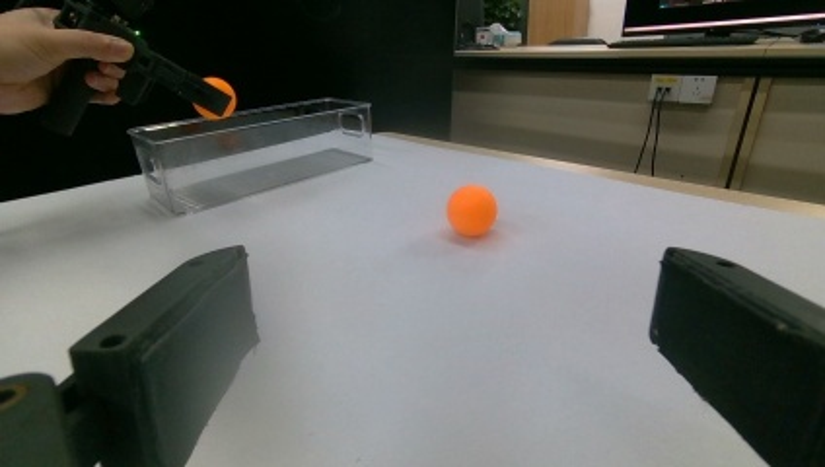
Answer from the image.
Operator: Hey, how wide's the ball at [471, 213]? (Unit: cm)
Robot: Approx. 3.8 cm.
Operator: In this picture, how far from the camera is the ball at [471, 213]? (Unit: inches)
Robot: Approx. 12.5 in.
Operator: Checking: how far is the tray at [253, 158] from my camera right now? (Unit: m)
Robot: Approx. 0.437 m.
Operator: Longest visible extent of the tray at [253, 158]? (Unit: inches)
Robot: Approx. 10.1 in.
